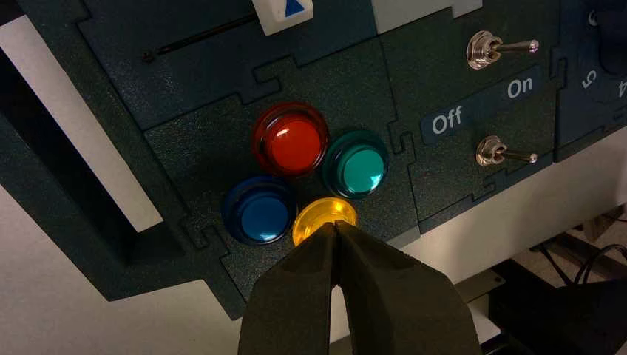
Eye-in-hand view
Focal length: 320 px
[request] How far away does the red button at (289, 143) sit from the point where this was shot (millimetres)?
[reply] 123 mm.
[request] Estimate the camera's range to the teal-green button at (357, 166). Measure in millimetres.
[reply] 137 mm.
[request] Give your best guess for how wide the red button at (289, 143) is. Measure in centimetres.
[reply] 3.1 cm.
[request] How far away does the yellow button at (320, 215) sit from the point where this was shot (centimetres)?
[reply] 14.4 cm.
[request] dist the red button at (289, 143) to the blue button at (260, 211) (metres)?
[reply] 0.031 m.
